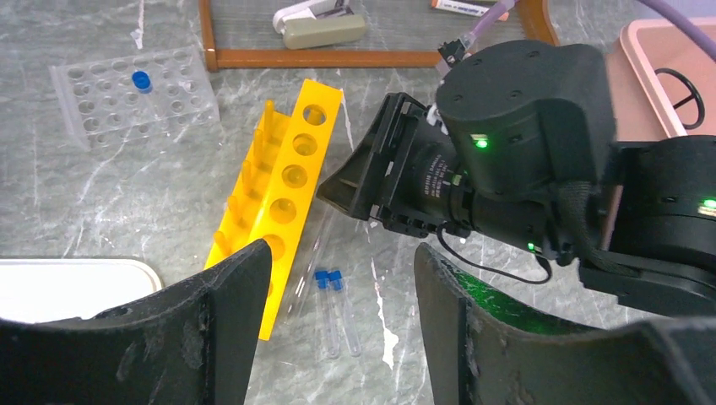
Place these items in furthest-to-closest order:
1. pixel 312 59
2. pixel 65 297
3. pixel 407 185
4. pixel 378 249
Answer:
pixel 312 59, pixel 378 249, pixel 65 297, pixel 407 185

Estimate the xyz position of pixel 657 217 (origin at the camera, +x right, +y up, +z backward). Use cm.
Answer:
(13.7, -0.6, -16.5)

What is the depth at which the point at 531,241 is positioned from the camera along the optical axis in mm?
207

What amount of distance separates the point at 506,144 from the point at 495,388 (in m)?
0.12

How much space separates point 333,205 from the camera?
314mm

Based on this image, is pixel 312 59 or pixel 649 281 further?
pixel 312 59

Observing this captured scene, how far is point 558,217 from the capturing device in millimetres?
193

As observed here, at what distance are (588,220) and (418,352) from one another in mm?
260

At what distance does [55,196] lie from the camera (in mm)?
336

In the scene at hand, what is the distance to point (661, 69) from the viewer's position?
1.569ft

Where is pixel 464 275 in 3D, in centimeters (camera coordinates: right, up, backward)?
(3.1, -2.0, -10.4)

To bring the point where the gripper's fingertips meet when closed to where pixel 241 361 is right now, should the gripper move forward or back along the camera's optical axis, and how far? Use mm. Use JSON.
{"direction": "back", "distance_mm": 38}

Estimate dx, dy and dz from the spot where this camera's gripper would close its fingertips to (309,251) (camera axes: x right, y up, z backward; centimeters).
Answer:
(-4.4, -3.1, -23.5)

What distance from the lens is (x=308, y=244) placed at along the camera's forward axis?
386mm

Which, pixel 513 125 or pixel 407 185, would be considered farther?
pixel 407 185

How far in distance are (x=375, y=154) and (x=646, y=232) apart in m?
0.17

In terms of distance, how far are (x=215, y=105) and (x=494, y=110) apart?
12.62 inches

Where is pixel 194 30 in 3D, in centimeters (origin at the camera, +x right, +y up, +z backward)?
(-19.1, 20.4, -42.4)

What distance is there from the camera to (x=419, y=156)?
268 mm

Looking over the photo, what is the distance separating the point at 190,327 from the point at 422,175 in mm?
207

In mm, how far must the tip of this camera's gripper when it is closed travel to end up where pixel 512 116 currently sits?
90

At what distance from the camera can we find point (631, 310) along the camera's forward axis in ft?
1.55

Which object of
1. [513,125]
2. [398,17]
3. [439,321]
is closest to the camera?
[439,321]

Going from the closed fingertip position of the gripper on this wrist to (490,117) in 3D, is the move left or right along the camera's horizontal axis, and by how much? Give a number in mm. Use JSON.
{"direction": "right", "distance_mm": 63}

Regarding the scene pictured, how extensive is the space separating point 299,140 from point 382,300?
189 millimetres

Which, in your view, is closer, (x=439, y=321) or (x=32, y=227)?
(x=439, y=321)

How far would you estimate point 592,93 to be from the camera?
0.14m
